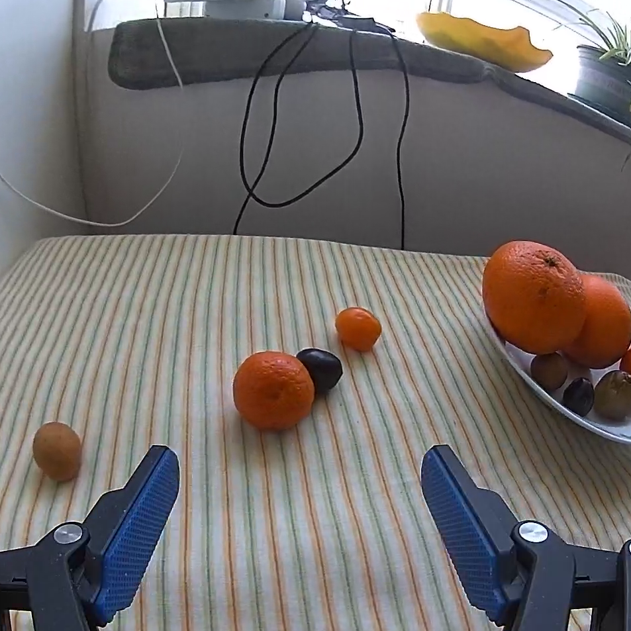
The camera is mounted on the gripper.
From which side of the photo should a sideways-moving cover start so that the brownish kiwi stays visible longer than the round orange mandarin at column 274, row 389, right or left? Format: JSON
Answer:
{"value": "right"}
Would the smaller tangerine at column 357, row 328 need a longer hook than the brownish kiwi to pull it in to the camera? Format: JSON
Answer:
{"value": "yes"}
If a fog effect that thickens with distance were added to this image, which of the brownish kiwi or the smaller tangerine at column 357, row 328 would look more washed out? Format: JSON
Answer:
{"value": "the smaller tangerine"}
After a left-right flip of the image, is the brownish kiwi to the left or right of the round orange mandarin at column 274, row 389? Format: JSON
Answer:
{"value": "right"}
